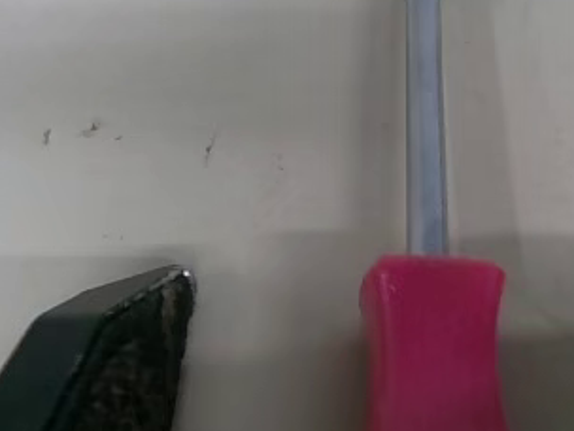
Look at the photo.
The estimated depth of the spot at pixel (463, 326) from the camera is 8.6 centimetres.
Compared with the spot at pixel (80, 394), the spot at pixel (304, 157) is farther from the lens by 4.7 centimetres.
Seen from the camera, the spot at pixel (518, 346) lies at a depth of 10.0 centimetres.
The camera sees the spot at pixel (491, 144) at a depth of 11.4 centimetres.
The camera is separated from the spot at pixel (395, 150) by 11.5 centimetres.
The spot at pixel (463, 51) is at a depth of 12.2 centimetres.
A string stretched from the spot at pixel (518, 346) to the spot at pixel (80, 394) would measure 5.9 centimetres.
